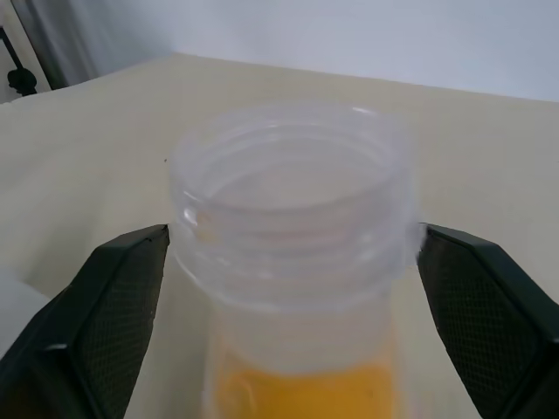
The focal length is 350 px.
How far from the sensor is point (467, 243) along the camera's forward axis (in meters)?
0.077

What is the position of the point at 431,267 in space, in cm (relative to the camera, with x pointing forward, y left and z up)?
(9.1, -4.2, -1.6)

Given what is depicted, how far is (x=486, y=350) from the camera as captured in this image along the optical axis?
0.068 meters

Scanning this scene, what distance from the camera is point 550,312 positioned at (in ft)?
0.193

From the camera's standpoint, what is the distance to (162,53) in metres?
0.817

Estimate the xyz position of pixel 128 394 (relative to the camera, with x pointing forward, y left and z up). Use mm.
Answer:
(72, 31, -40)

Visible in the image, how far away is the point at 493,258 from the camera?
0.233 ft

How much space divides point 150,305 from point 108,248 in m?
0.022

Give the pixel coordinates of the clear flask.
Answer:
(293,218)

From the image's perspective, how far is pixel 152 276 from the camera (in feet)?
0.287

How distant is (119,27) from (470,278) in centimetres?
99.2

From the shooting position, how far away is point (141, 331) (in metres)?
0.080

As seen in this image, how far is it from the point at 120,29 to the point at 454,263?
985mm

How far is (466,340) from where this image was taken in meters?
0.074

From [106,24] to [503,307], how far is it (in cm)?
103.3
